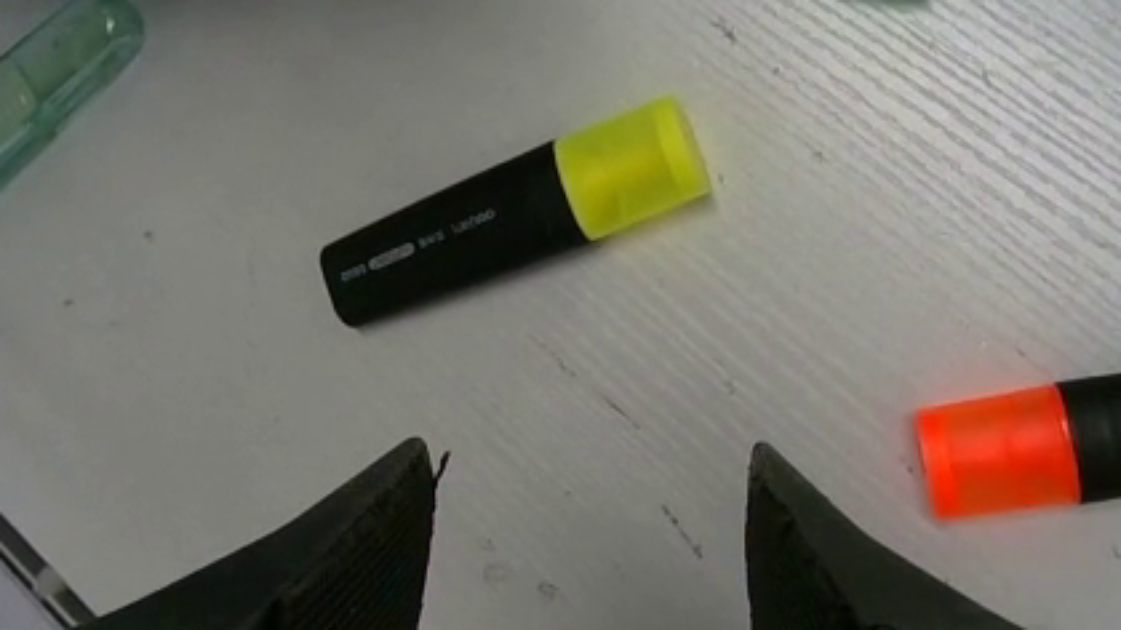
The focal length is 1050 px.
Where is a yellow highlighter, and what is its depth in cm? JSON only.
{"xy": [625, 172], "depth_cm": 25.1}
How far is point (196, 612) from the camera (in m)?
0.087
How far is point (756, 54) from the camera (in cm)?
25.8
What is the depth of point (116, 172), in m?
0.307
